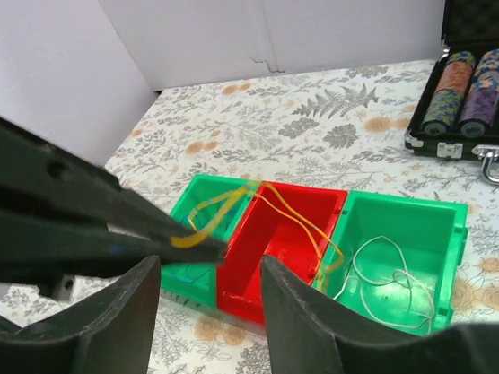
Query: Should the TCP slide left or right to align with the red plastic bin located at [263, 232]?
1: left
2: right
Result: 2: right
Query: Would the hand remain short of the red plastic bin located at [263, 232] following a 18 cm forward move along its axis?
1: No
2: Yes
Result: 2: Yes
